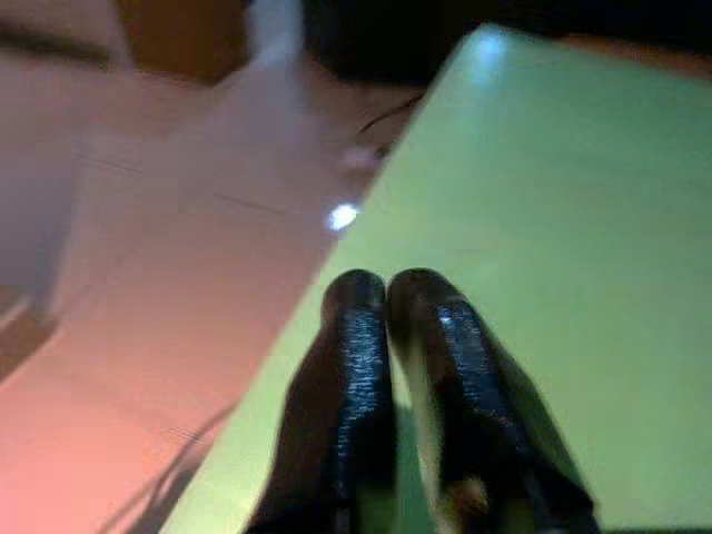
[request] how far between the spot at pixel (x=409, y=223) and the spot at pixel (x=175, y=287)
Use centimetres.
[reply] ~71.9 centimeters
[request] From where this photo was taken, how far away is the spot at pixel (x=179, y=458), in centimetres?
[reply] ~67.8 centimeters
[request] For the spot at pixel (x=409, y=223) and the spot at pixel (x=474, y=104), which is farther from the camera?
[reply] the spot at pixel (x=474, y=104)
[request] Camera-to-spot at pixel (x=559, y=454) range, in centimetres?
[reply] ~6.1 centimeters
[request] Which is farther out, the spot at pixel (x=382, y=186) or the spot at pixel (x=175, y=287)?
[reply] the spot at pixel (x=175, y=287)
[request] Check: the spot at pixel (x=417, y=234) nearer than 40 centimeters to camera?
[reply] yes
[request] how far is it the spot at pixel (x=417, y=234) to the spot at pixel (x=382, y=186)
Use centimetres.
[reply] ~4.6 centimeters
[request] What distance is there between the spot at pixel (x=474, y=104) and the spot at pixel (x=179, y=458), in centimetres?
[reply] ~64.0 centimeters
